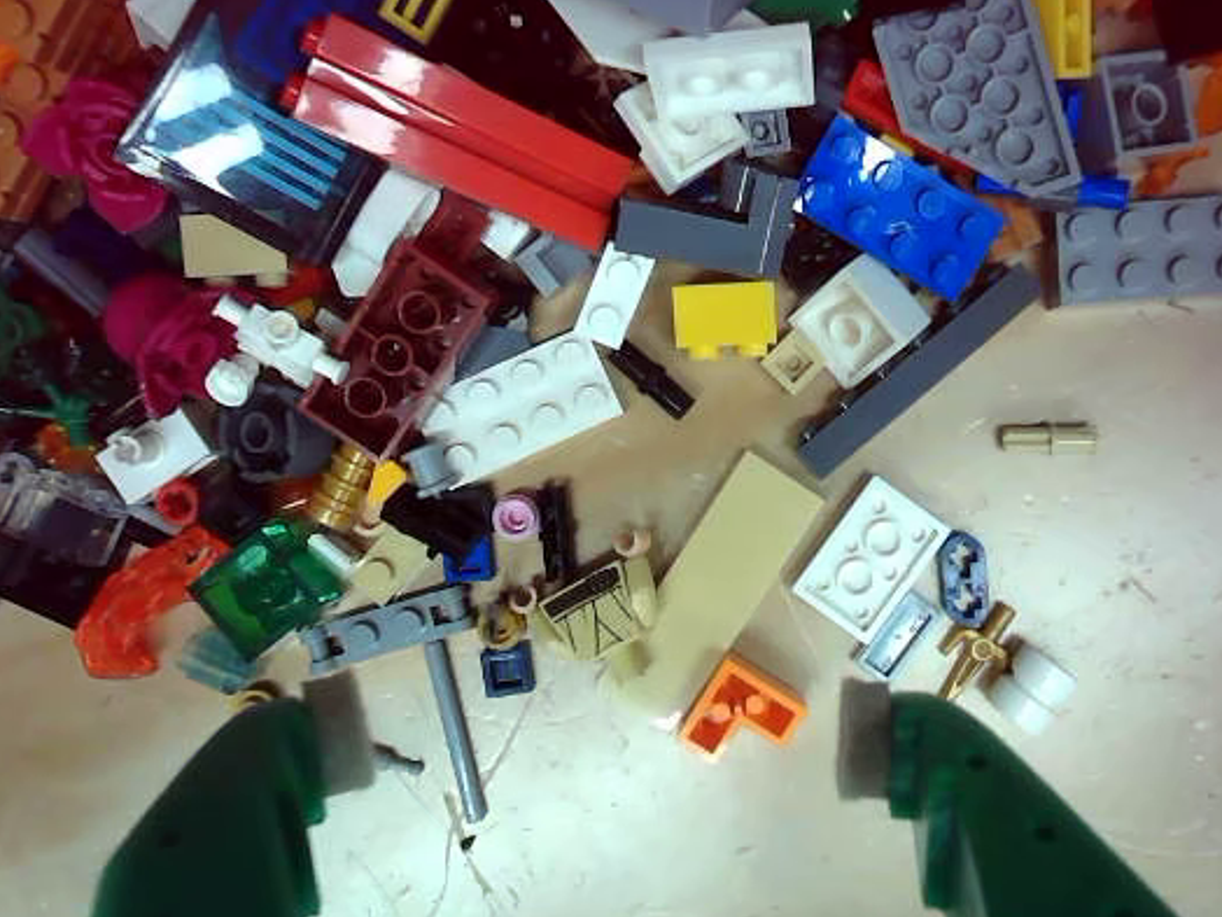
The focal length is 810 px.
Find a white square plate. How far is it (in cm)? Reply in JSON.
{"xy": [873, 554], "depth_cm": 22.6}
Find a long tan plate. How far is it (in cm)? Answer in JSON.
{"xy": [726, 572], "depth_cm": 22.9}
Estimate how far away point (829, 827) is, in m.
0.240
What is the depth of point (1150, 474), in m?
0.231
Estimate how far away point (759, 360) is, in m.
0.223
